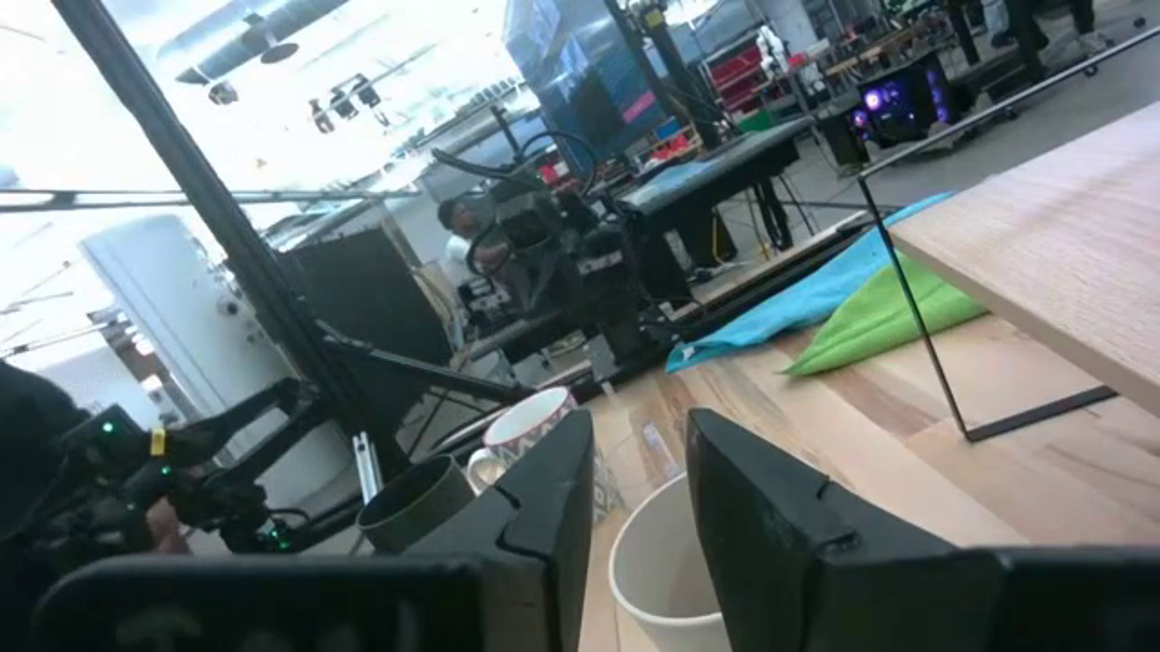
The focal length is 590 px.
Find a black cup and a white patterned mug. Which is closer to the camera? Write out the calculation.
Black cup: pixel (425, 497), depth ≈ 39.3 cm
White patterned mug: pixel (521, 426), depth ≈ 48.6 cm
Compare the depths: 39.3 < 48.6
Closer to the camera: black cup
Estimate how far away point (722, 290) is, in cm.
91.8
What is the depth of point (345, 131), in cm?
461.5
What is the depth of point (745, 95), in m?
5.419
